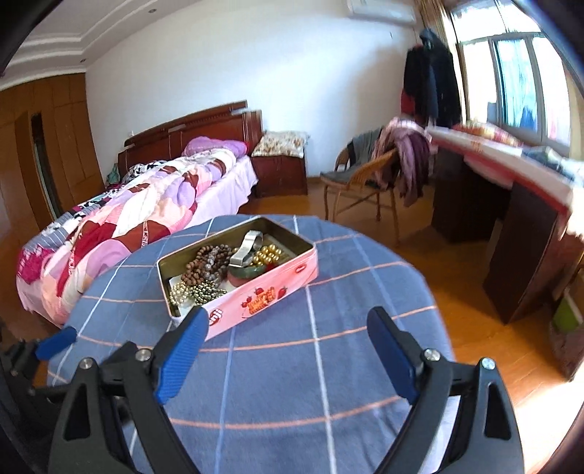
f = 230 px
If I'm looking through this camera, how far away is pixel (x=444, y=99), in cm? 126 cm
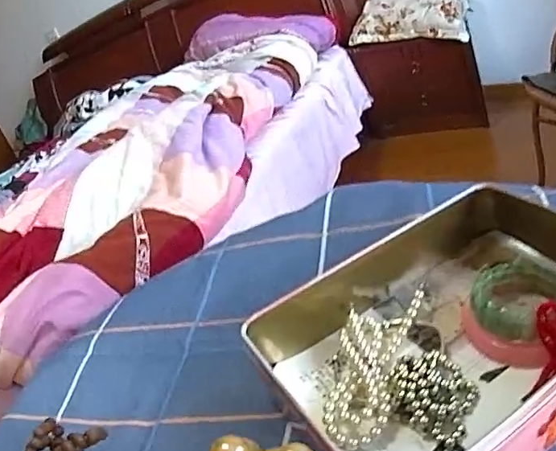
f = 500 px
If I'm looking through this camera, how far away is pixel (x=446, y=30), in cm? 186 cm
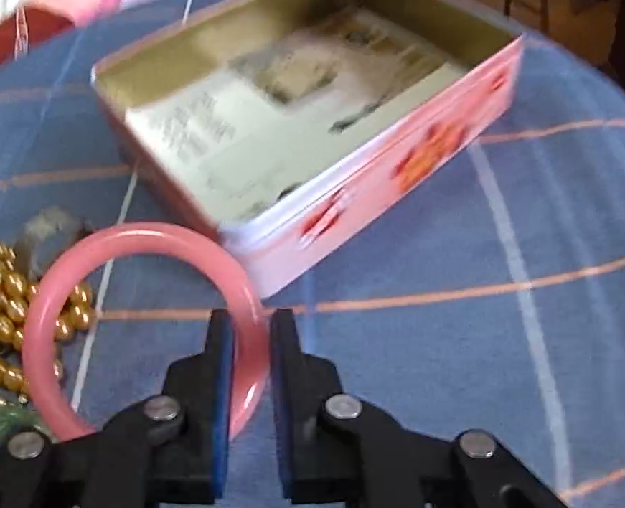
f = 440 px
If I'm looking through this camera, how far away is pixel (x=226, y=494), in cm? 13 cm
